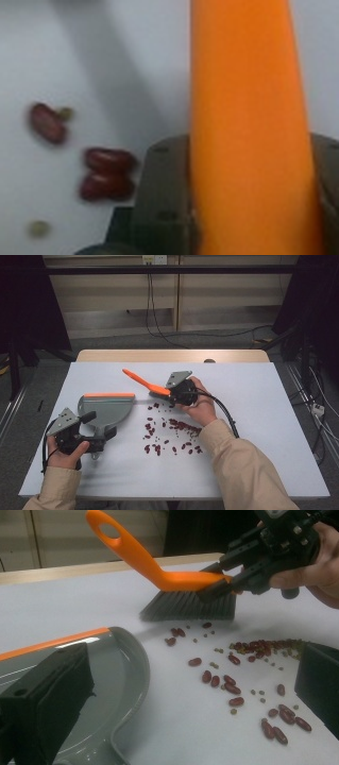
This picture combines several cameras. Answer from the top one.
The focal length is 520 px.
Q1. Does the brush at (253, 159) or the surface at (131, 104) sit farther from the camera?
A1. The surface at (131, 104) is further.

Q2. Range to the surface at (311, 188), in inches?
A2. It's roughly 3.3in from the lens.

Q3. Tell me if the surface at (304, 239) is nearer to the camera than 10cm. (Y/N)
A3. Y

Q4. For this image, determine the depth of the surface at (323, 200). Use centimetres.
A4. The camera is 8.2cm from the surface at (323, 200).

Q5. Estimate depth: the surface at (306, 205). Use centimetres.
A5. I'd estimate 8.3cm.

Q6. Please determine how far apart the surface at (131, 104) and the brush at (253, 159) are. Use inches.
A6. Somewhere around 3.7in.

